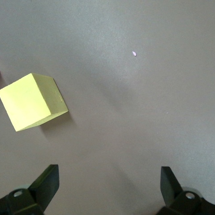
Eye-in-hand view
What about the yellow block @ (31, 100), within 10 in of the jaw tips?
yep
